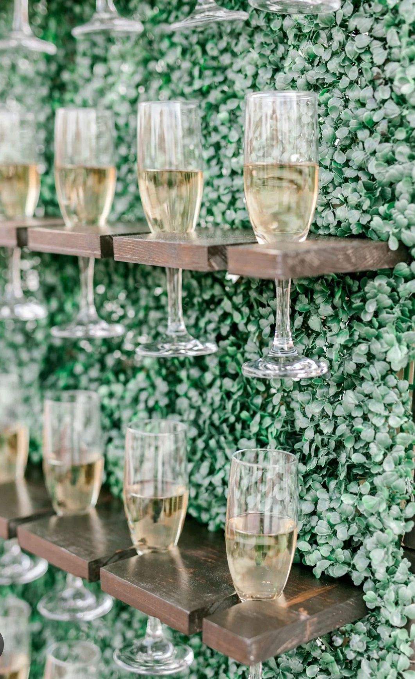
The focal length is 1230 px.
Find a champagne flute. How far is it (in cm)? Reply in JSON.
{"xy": [282, 203], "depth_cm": 81.9}
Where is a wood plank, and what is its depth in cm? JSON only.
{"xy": [313, 257], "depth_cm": 79.4}
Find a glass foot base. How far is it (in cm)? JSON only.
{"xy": [176, 347], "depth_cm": 94.4}
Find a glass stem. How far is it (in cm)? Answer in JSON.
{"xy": [282, 321], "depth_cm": 88.2}
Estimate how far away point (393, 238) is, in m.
0.86
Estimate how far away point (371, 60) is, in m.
0.87
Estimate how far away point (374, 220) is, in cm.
86.5
